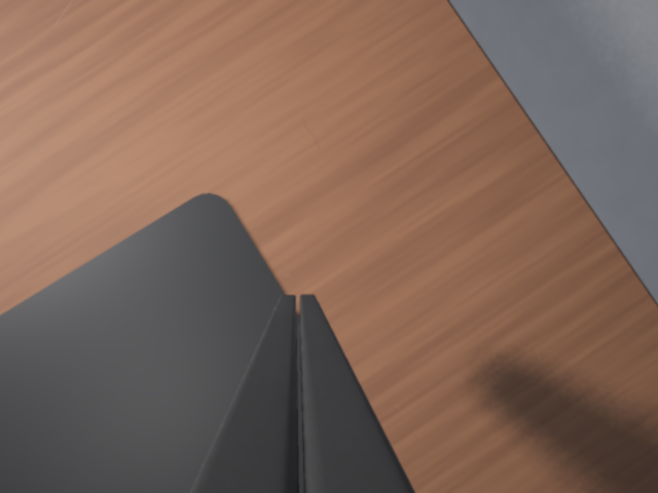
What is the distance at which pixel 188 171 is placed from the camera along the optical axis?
0.179 meters

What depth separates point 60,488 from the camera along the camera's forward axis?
170 mm

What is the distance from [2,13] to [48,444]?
16.5 cm

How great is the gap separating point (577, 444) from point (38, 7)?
264mm

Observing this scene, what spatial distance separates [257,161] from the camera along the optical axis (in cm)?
18.1

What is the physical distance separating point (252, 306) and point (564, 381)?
0.121 meters

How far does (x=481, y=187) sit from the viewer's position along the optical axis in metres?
0.186

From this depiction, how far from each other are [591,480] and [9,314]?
0.740 ft

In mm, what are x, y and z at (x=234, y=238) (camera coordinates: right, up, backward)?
(-36, 3, -178)

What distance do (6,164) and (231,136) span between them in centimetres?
8.6

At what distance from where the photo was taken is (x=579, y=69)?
42.90 inches

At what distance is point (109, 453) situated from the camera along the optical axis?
0.171 metres

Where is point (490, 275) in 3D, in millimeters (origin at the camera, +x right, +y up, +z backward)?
(61, -11, -185)

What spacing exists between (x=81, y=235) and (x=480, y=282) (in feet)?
0.499

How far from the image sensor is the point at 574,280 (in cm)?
18.7

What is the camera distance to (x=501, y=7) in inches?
42.71

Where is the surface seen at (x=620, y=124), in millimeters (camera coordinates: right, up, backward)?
(638, 268, -1090)

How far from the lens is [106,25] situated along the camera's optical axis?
0.179m
